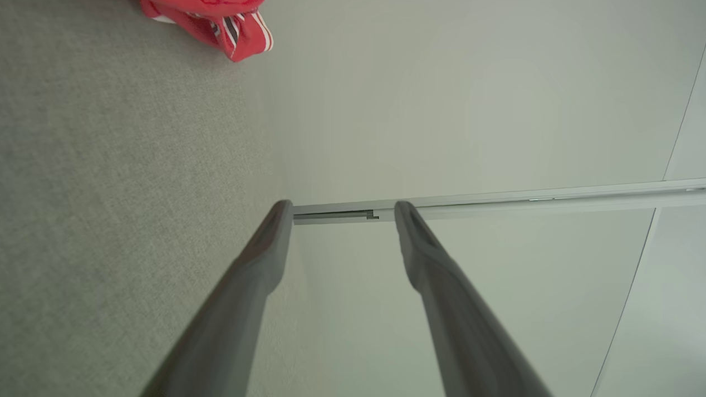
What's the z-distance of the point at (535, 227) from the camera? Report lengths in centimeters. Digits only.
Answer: 75.9
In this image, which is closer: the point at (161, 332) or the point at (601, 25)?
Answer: point at (161, 332)
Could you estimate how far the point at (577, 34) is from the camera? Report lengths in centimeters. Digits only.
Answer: 55.4
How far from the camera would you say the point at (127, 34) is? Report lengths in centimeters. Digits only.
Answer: 15.6
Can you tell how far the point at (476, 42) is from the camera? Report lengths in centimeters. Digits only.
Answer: 57.4
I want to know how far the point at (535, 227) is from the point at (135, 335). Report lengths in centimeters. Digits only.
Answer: 87.8
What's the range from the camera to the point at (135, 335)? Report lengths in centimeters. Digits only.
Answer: 15.3
